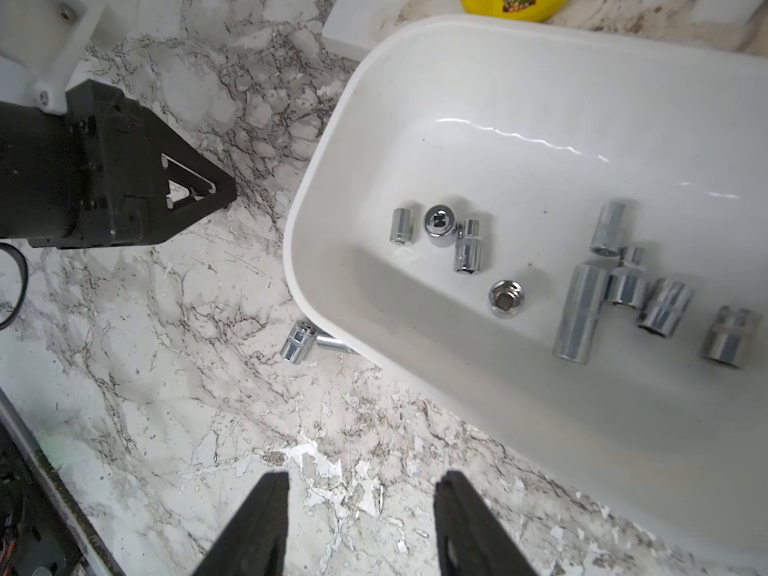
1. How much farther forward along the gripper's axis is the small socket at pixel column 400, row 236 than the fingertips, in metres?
0.161 metres
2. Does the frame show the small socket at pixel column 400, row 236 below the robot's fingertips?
No
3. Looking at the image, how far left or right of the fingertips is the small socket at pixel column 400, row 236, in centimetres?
Right 3.1 centimetres
